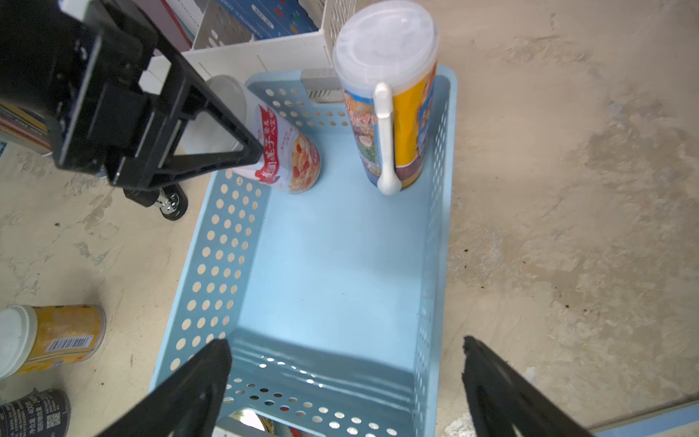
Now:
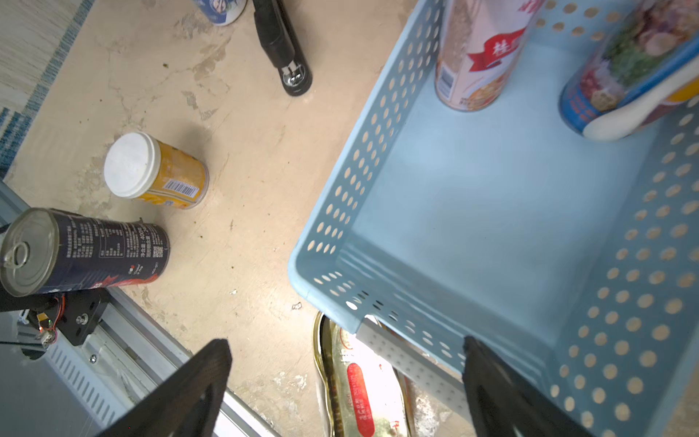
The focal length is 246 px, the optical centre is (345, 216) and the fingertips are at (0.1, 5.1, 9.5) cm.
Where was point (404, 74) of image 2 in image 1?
[235, 190]
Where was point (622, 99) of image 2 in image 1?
[379, 169]
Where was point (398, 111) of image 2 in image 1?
[247, 214]
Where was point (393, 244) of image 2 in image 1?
[276, 327]
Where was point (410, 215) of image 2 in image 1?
[283, 294]
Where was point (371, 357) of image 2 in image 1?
out of view
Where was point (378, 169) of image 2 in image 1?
[247, 263]
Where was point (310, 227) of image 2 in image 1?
[165, 350]
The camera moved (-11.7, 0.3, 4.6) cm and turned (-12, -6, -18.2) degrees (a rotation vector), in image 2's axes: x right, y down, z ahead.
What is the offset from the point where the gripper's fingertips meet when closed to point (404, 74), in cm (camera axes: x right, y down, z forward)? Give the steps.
Same point in image 1: (235, 190)
Lens distortion: small
Without the rotation = (235, 190) rotated by (12, 6, 18.2) degrees = (281, 108)
Shift in x = 281 - 404 = -123 px
Pixels from centre = 281 - 345 = -64 px
Depth = (focal length · move right - pixels from centre · move ahead) / shift = (246 · (-11.7) - (-64) · 4.6) / (-123) = (-2878.2 - (-294.4)) / (-123) = -2583.8 / (-123) = 21.0 cm
Right of the camera ≈ 5.1 cm
Down from the camera ≈ -11.3 cm
From the fingertips = (right, down, depth) - fingertips = (5.1, -11.3, 21.0) - (0.1, 5.1, 9.5) = (5.0, -16.4, 11.5) cm
Is that point where the fingertips would close? no
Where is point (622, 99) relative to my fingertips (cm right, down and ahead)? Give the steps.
Same point in image 1: (379, 169)
Lens distortion: small
Without the rotation = (379, 169) rotated by (12, 6, 18.2) degrees = (431, 130)
Shift in x = 431 - 622 = -191 px
Pixels from centre = 431 - 345 = 86 px
Depth = (focal length · move right - pixels from centre · move ahead) / shift = (246 · (-11.7) - 86 · 4.6) / (-191) = (-2878.2 - 395.6) / (-191) = -3273.8 / (-191) = 17.1 cm
Right of the camera ≈ 19.4 cm
Down from the camera ≈ -7.7 cm
From the fingertips = (right, down, depth) - fingertips = (19.4, -7.7, 17.1) - (0.1, 5.1, 9.5) = (19.3, -12.8, 7.6) cm
Is that point where the fingertips would close? no
